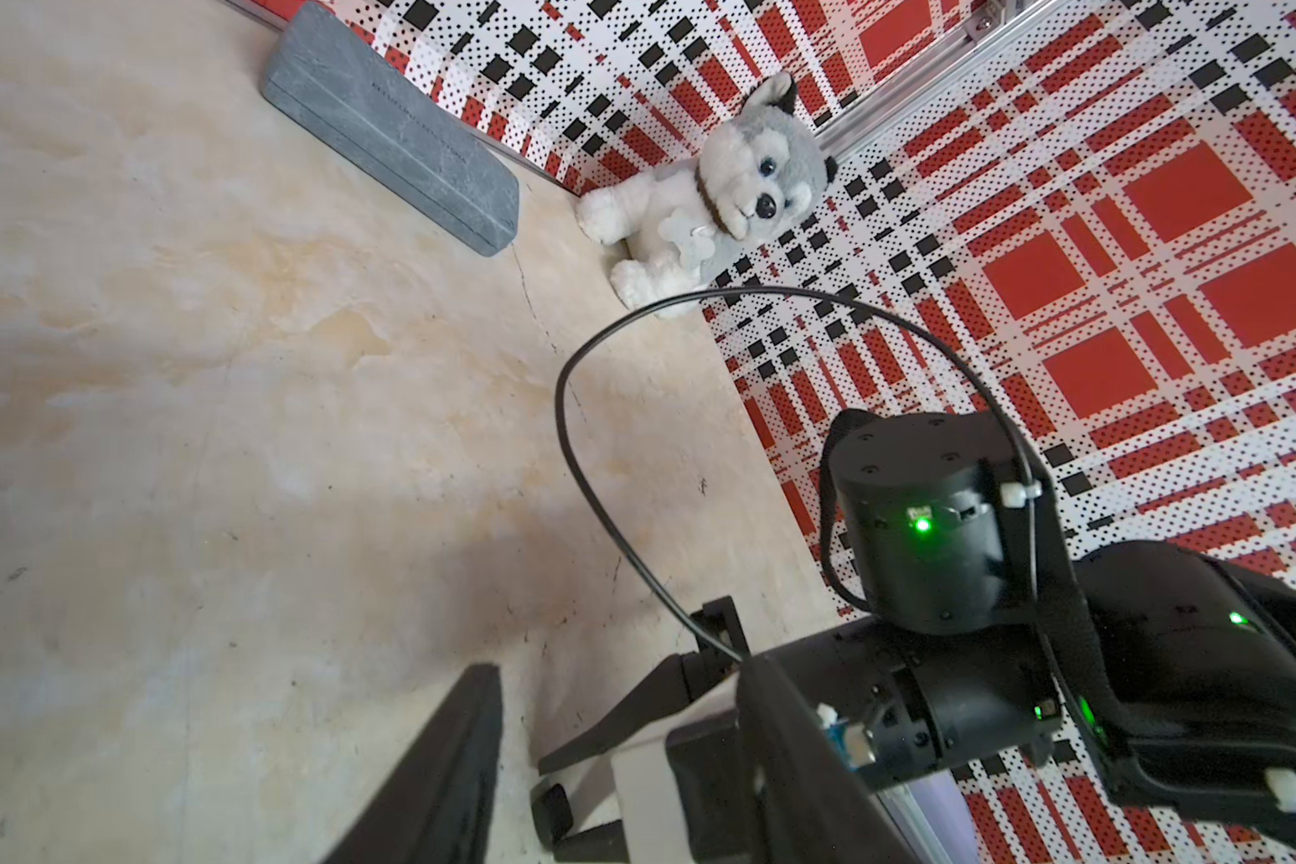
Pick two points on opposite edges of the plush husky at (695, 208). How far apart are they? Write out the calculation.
True size: about 19.3 cm
Edges: (629, 250), (812, 134)
Size in pixels = sqrt((812 - 629)^2 + (250 - 134)^2) = 217 px
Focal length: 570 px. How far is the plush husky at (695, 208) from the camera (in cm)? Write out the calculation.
Depth = focal length * true size / size in pixels = 570 * 19.3 / 217 = 50.7 cm
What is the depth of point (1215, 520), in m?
0.534
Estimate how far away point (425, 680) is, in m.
0.232
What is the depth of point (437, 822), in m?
0.065
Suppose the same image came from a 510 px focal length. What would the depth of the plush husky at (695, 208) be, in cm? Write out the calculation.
Depth = focal length * true size / size in pixels = 510 * 19.3 / 217 = 45.4 cm
